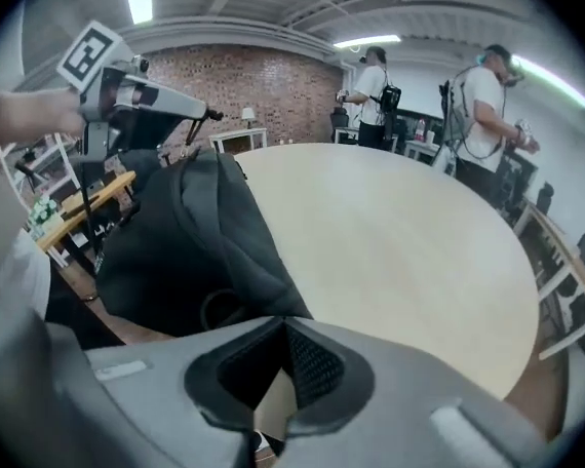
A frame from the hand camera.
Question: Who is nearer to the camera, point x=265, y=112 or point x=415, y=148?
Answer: Point x=415, y=148.

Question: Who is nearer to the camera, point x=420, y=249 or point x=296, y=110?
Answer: Point x=420, y=249.

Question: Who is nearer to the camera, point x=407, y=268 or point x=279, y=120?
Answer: Point x=407, y=268.

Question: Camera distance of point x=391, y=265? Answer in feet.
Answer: Around 0.6 feet.

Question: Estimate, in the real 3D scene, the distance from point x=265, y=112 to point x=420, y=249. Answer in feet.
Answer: Around 11.2 feet.

